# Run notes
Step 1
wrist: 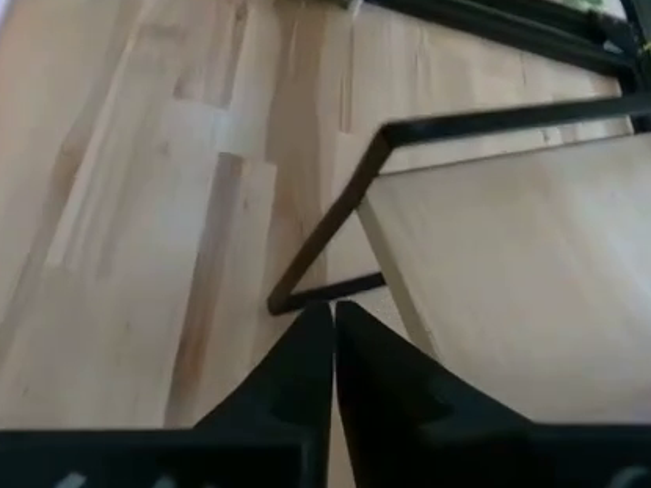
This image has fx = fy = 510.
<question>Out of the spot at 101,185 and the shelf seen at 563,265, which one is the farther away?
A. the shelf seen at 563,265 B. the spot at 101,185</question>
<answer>B</answer>
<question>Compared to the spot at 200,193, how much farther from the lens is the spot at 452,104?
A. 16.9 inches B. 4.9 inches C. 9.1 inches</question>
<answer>B</answer>
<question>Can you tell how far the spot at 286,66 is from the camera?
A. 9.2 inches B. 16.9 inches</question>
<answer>B</answer>
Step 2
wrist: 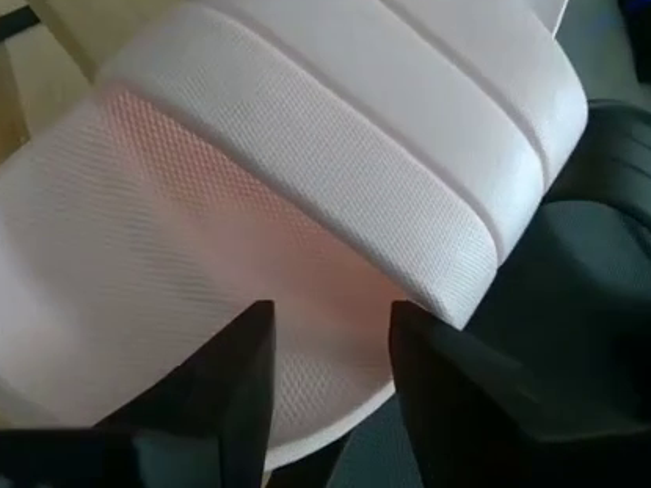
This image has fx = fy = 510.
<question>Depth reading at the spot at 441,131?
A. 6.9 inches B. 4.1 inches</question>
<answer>B</answer>
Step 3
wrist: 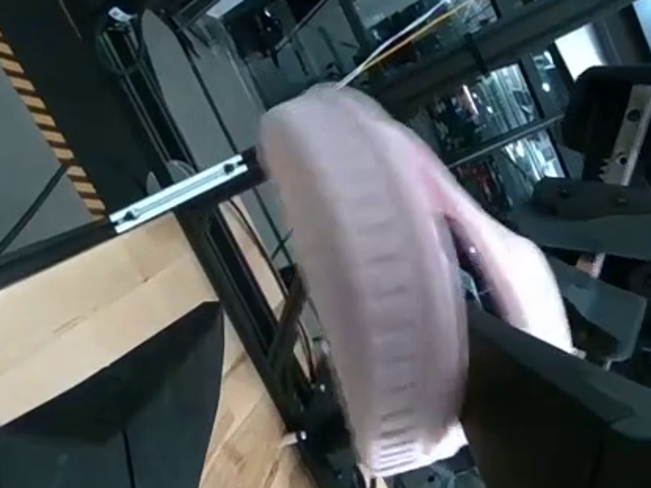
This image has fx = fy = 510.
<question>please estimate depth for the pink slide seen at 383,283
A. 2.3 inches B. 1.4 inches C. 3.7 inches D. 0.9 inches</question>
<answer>C</answer>
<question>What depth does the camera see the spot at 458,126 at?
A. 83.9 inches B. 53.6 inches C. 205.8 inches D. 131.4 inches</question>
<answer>D</answer>
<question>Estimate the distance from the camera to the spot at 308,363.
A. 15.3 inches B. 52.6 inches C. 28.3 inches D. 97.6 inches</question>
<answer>C</answer>
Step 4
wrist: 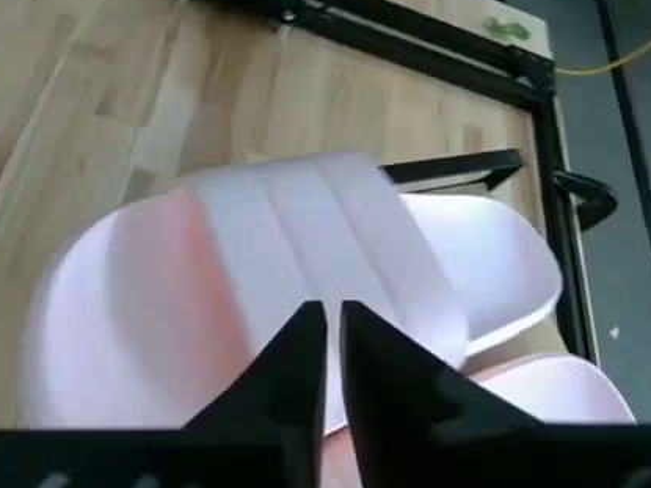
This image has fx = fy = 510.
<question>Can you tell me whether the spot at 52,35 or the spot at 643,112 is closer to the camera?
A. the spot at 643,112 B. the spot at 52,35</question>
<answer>B</answer>
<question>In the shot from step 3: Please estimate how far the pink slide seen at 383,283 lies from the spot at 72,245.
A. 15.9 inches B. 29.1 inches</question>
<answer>A</answer>
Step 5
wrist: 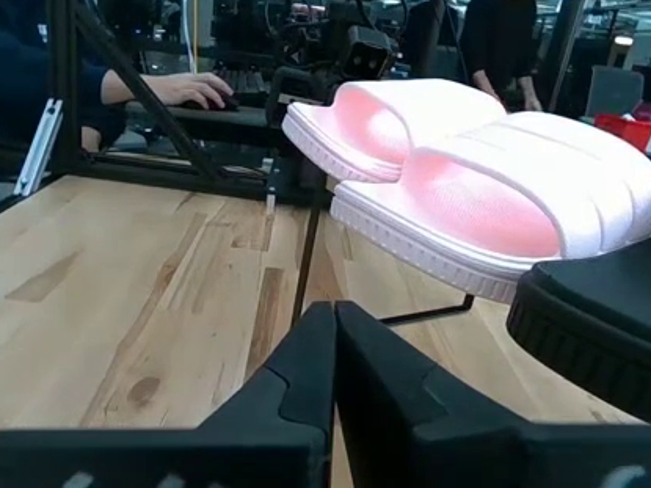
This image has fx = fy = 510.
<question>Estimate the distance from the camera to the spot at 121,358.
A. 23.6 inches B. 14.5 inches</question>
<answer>B</answer>
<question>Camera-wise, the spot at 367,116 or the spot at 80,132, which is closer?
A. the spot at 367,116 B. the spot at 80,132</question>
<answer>A</answer>
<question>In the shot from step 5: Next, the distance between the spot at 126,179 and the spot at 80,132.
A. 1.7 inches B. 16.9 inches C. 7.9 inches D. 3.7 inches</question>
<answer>D</answer>
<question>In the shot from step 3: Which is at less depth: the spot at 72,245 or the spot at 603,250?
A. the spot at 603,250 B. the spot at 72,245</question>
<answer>A</answer>
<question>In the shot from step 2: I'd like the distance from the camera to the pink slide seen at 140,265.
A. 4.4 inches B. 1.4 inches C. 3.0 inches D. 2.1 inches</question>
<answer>A</answer>
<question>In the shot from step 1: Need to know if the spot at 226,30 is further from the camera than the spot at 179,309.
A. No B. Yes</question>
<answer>B</answer>
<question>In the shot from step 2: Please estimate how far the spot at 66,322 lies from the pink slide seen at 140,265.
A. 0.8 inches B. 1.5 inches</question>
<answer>A</answer>
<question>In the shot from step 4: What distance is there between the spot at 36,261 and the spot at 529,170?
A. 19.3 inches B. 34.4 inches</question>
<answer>A</answer>
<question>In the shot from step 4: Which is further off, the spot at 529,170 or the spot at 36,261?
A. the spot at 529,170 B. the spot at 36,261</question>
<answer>A</answer>
